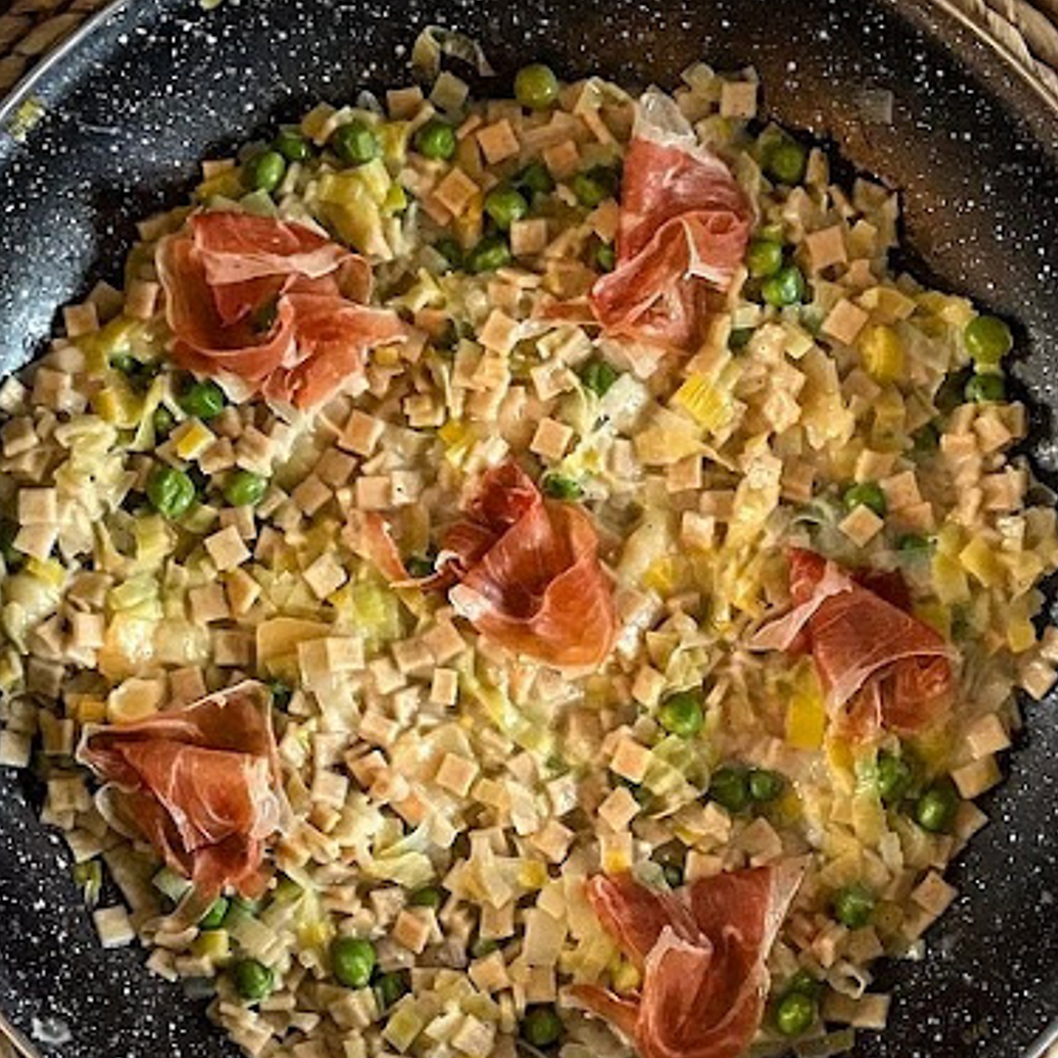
Tell me the actual length of the cured ham slice at (670, 232). A rough figure will do.
approximately 2 inches
need width of the cured ham slice at (670, 232)
A rough figure will do.
approximately 1 inch
how far between the cooked food in pan at (520, 593) and the cured ham slice at (670, 232)
A rough figure will do.
approximately 3 inches
